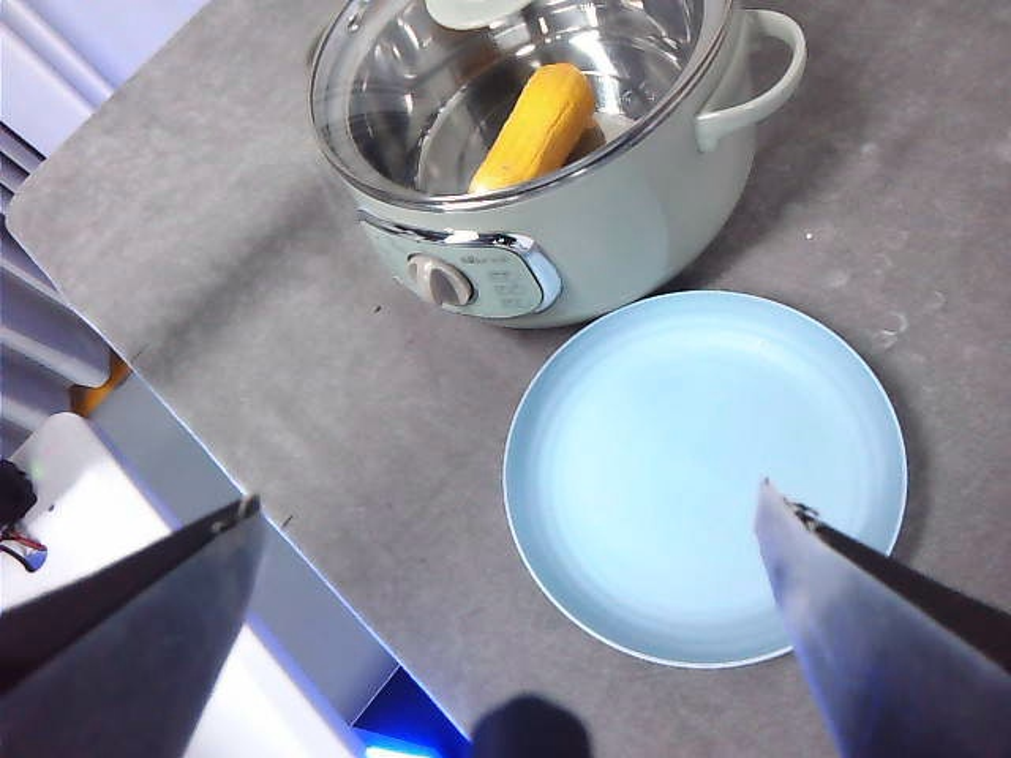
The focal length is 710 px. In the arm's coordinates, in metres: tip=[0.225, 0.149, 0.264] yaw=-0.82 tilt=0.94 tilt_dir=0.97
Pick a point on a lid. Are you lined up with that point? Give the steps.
Lid: at (413, 95)
Going straight down, the gripper lands at: (658, 690)
Error right in the picture ≈ -0.115 m
Error up in the picture ≈ 0.350 m
Picture right, in the arm's axes = (cos(yaw), sin(yaw)) = (cos(-0.82), sin(-0.82)) = (0.682, -0.731)
Picture up, in the arm's axes = (-sin(yaw), cos(yaw)) = (0.731, 0.682)
Move = error right · picture right + error up · picture up = -0.115 · (0.682, -0.731) + 0.350 · (0.731, 0.682) = (0.177, 0.323) m
Target = tip + move = (0.225, 0.149) + (0.177, 0.323) = (0.402, 0.472) m
Distance to move = √(0.177² + 0.323²) = 0.368 m
Lined up (within 0.02 m)? 0.368 ≥ 0.02, so no
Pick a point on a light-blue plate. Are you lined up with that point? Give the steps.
Light-blue plate: at (689, 395)
Going straight down, the gripper lands at: (658, 690)
Error right in the picture ≈ 0.034 m
Error up in the picture ≈ 0.150 m
Picture right, in the arm's axes = (cos(yaw), sin(yaw)) = (cos(-0.82), sin(-0.82)) = (0.682, -0.731)
Picture up, in the arm's axes = (-sin(yaw), cos(yaw)) = (0.731, 0.682)
Move = error right · picture right + error up · picture up = 0.034 · (0.682, -0.731) + 0.150 · (0.731, 0.682) = (0.133, 0.077) m
Target = tip + move = (0.225, 0.149) + (0.133, 0.077) = (0.358, 0.226) m
Distance to move = √(0.133² + 0.077²) = 0.154 m
Lined up (within 0.02 m)? 0.154 ≥ 0.02, so no
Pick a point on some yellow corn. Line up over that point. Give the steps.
Yellow corn: at (553, 111)
Going straight down, the gripper lands at: (658, 690)
Error right in the picture ≈ -0.021 m
Error up in the picture ≈ 0.296 m
Picture right, in the arm's axes = (cos(yaw), sin(yaw)) = (cos(-0.82), sin(-0.82)) = (0.682, -0.731)
Picture up, in the arm's axes = (-sin(yaw), cos(yaw)) = (0.731, 0.682)
Move = error right · picture right + error up · picture up = -0.021 · (0.682, -0.731) + 0.296 · (0.731, 0.682) = (0.202, 0.217) m
Target = tip + move = (0.225, 0.149) + (0.202, 0.217) = (0.427, 0.366) m
Distance to move = √(0.202² + 0.217²) = 0.296 m
Lined up to begin with (within 0.02 m)? 0.296 ≥ 0.02, so no
